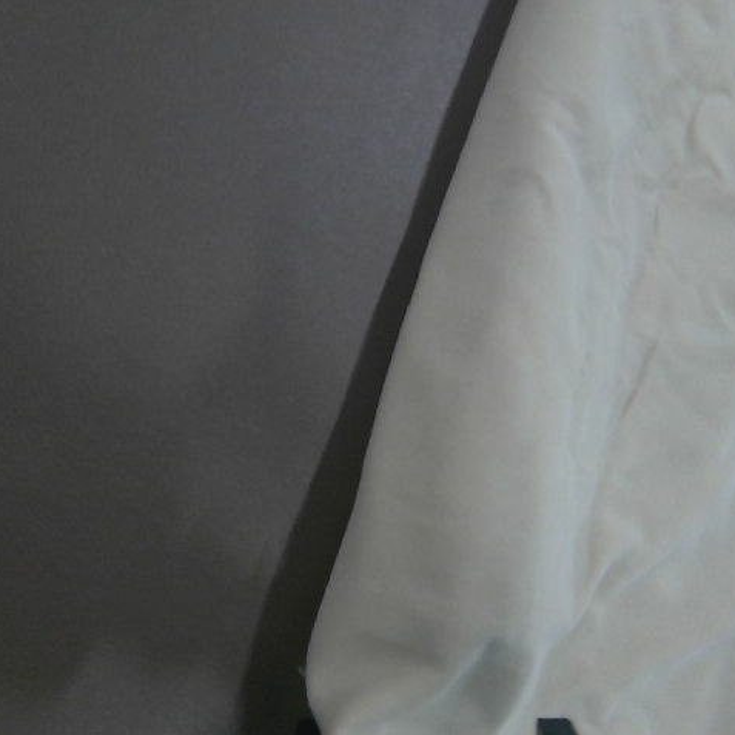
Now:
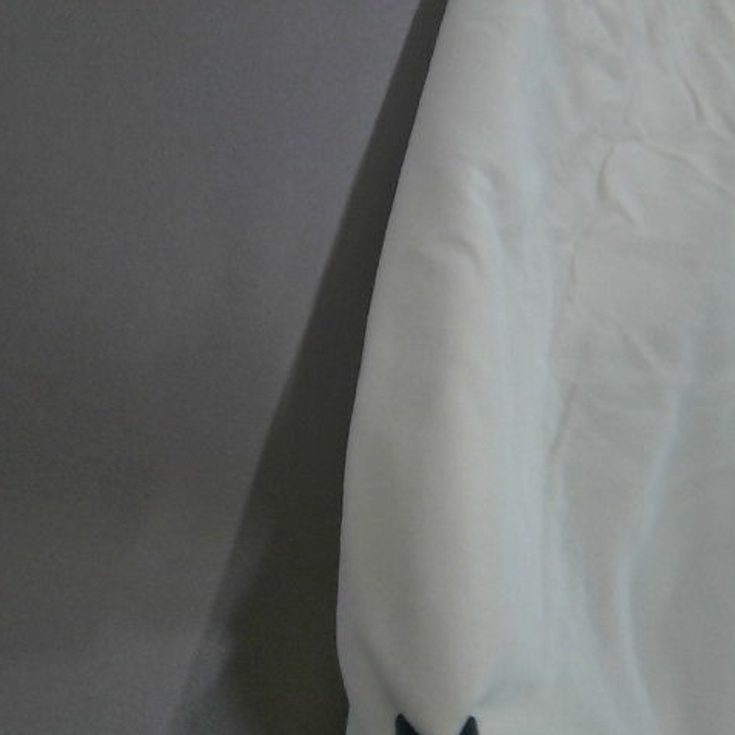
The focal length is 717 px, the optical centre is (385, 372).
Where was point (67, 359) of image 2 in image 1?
[136, 317]
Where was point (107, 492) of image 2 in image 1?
[175, 462]
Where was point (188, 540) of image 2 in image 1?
[259, 516]
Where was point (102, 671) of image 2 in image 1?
[167, 656]
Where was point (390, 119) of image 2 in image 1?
[468, 77]
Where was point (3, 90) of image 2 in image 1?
[75, 23]
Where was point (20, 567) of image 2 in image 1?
[84, 541]
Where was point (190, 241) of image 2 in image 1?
[265, 195]
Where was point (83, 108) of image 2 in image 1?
[158, 47]
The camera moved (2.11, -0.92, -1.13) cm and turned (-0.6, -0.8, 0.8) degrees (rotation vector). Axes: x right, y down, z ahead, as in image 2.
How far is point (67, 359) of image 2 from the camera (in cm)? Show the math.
Same point in image 1: (136, 317)
Lens distortion: small
Corrected for the turn = (136, 317) rotated by (0.6, 0.8, -0.8) degrees = (146, 313)
Parallax in x = 146 - 67 = 79 px
Pixels from centre = 146 - 385 = -239 px
Depth = (focal length * move right - pixels from centre * move ahead) / parallax = (717 * 2.11 - (-239) * (-1.13)) / 79 = (1512.87 - 270.07) / 79 = 1242.8 / 79 = 15.7 cm
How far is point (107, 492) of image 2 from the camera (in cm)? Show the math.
Same point in image 1: (175, 462)
Lens distortion: small
Corrected for the turn = (175, 462) rotated by (0.6, 0.8, -0.8) degrees = (187, 457)
Parallax in x = 187 - 107 = 80 px
Pixels from centre = 187 - 385 = -198 px
Depth = (focal length * move right - pixels from centre * move ahead) / parallax = (717 * 2.11 - (-198) * (-1.13)) / 80 = (1512.87 - 223.74) / 80 = 1289.13 / 80 = 16.1 cm
